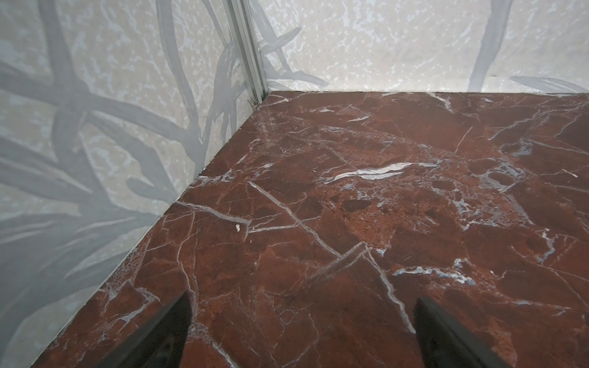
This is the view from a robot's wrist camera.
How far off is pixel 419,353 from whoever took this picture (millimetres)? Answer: 146 millimetres
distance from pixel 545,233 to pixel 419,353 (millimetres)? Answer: 142 millimetres
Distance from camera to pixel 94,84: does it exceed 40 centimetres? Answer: no
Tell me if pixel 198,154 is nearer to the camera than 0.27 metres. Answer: no
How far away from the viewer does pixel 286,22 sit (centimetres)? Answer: 40.4 centimetres
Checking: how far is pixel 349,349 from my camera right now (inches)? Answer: 6.1 inches
